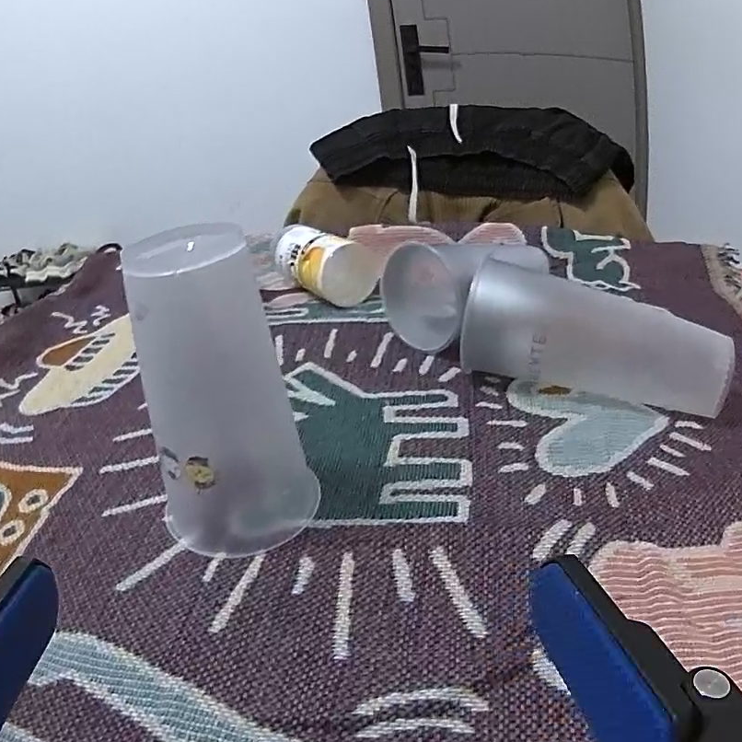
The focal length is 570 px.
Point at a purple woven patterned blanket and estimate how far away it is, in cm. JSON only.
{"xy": [363, 677], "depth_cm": 21.4}
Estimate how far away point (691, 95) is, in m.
1.093
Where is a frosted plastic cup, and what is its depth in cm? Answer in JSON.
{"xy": [239, 481], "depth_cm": 26.9}
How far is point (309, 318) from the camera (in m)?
0.530
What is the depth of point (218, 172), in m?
1.885
